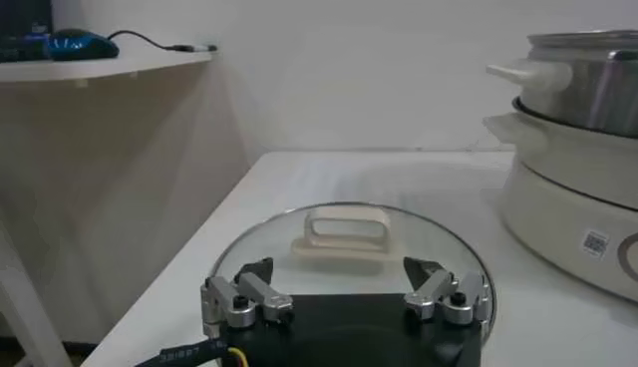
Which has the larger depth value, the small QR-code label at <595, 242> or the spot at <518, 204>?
spot at <518, 204>
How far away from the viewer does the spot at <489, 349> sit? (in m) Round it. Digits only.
0.25
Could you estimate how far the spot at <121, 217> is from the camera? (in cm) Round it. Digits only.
84
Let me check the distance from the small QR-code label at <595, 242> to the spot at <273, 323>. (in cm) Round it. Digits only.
29
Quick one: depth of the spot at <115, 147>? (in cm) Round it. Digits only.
75
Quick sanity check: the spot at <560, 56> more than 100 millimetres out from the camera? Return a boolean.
true
